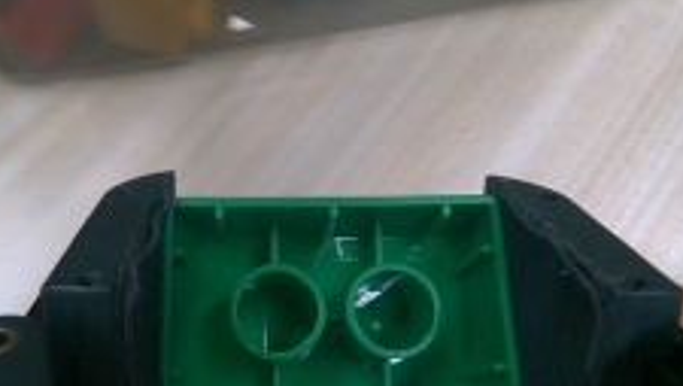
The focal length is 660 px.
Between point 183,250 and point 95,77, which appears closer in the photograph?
point 183,250

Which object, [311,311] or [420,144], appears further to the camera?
[420,144]

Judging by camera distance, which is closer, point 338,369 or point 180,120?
point 338,369

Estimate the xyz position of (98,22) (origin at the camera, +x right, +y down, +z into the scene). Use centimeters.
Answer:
(-5.1, -3.6, 13.4)

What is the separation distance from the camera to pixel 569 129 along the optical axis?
0.526 ft

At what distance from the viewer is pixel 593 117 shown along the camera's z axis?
0.532ft

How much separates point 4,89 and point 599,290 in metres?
0.14

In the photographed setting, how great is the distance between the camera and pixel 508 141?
158mm

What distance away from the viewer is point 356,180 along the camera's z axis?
0.494 feet

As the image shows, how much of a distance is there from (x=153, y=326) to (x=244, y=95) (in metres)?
0.09

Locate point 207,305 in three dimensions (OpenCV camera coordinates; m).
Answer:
(-0.017, 0.015, 0.084)

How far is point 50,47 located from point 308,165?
2.46 inches

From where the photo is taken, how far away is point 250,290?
78 millimetres

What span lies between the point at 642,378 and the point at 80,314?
6.1 cm

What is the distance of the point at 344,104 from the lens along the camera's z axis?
0.515ft

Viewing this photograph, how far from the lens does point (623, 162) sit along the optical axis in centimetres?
15.9

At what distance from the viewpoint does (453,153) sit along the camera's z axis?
15.5cm

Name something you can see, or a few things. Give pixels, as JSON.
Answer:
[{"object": "green brick", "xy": [335, 314]}]
